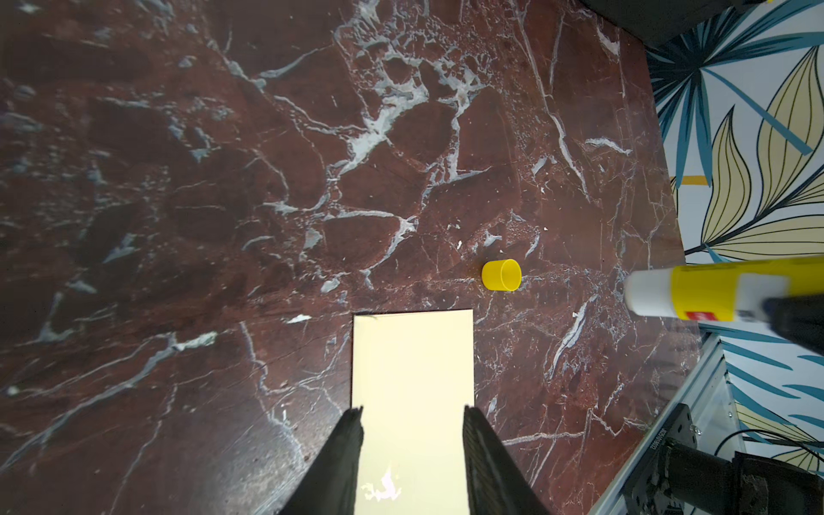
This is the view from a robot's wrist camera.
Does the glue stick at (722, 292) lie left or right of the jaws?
I'm going with right.
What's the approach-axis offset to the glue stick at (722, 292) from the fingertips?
About 4.3 cm, forward only.
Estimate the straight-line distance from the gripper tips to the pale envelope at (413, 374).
Estimated at 13.0 cm.
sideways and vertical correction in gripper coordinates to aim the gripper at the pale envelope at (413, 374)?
The gripper should go 0.2 cm right and 8.7 cm down.
